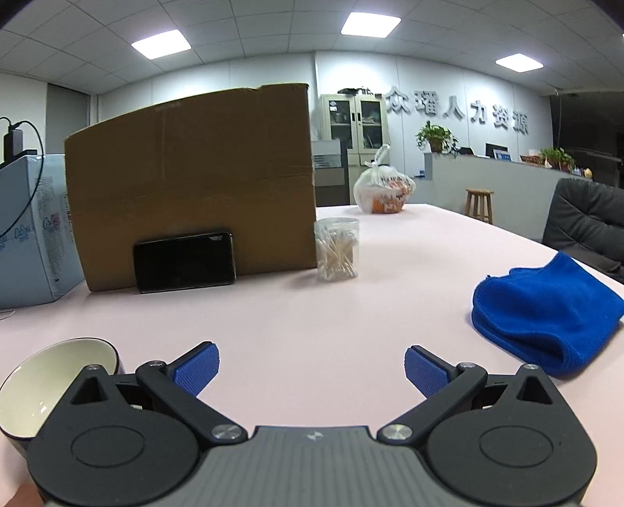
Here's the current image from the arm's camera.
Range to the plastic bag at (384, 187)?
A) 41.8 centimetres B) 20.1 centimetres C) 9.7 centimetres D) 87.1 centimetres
D)
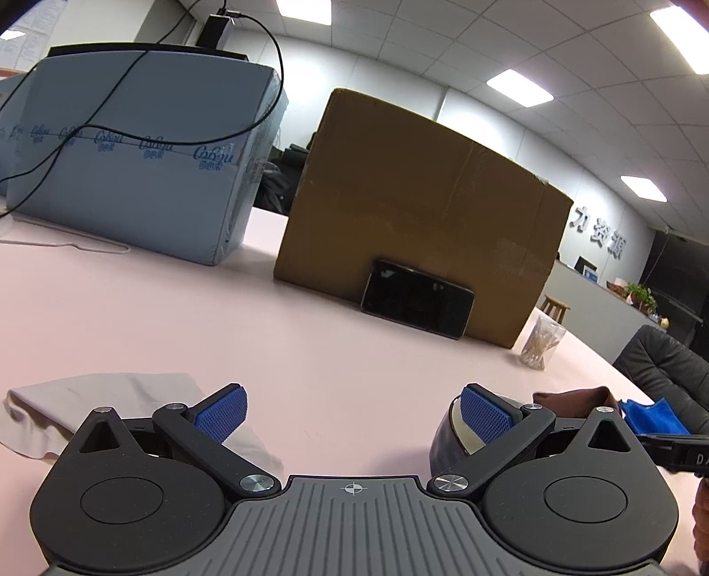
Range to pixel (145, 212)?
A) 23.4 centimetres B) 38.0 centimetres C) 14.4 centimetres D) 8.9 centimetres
B)
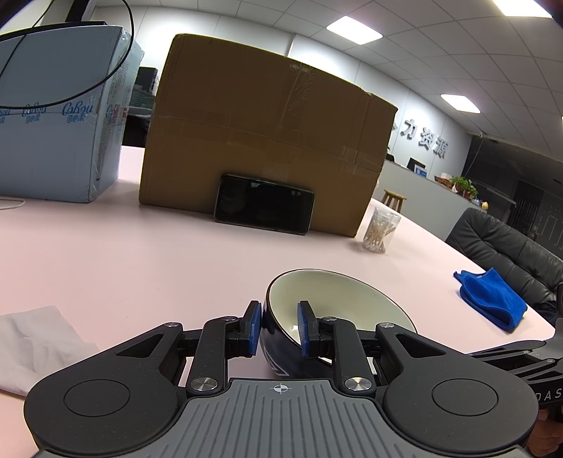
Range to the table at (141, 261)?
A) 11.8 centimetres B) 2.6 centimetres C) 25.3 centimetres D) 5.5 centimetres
C)
